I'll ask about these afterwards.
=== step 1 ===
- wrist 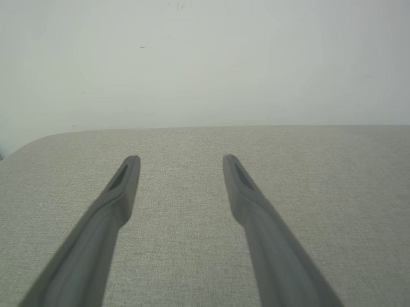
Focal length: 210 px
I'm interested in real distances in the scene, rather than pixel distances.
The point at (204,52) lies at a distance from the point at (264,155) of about 37.3cm.
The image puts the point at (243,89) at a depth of 63.3cm.
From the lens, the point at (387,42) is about 57.4cm away.
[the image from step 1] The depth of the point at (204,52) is 57.4cm.
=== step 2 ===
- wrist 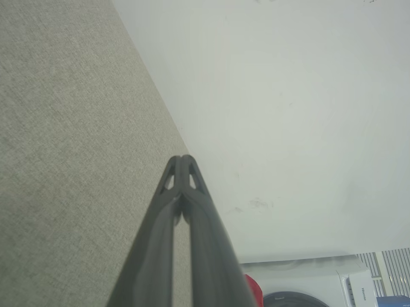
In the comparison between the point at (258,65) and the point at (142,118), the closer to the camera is the point at (142,118).
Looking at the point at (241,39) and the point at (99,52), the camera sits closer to the point at (99,52).
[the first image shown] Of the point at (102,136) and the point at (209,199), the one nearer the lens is the point at (209,199).
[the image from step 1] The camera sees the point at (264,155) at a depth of 35.9cm.
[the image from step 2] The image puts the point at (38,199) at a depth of 13.9cm.
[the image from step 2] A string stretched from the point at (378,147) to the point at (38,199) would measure 90.3cm.
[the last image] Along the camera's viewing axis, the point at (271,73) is 58.1cm out.
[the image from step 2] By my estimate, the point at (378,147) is 71.3cm from the camera.
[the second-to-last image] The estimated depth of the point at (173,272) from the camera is 19.8cm.
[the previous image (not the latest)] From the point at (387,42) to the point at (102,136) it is 79.3cm.
